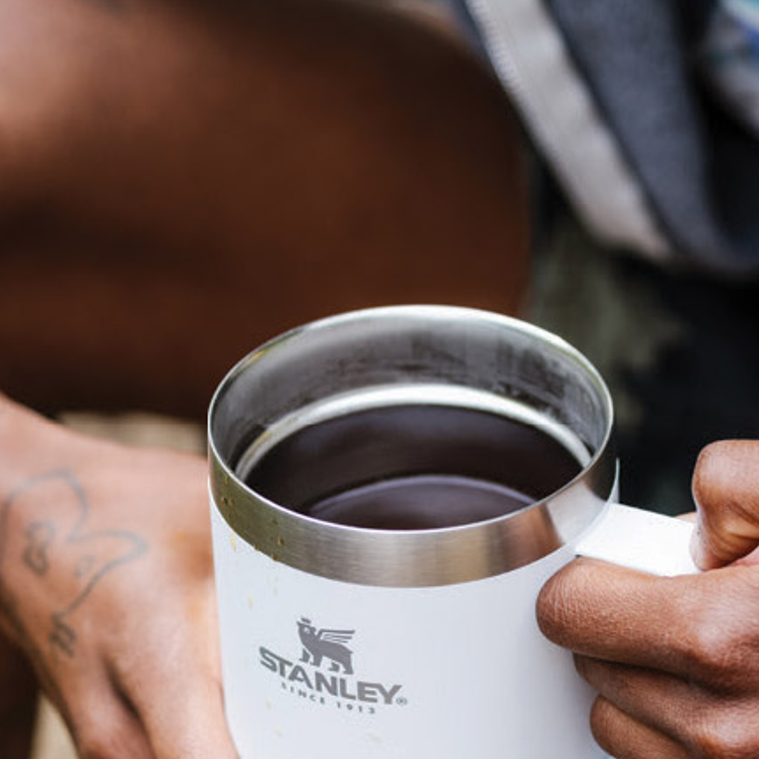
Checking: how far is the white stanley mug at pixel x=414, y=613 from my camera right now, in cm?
about 53.7 centimeters
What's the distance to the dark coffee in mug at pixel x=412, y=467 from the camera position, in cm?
about 59.3 centimeters
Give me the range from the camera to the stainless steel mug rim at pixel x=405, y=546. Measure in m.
about 0.528 meters
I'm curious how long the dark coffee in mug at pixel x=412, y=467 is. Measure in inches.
about 3.0 inches
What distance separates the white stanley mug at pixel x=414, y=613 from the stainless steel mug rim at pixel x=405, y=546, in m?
about 0.016 meters
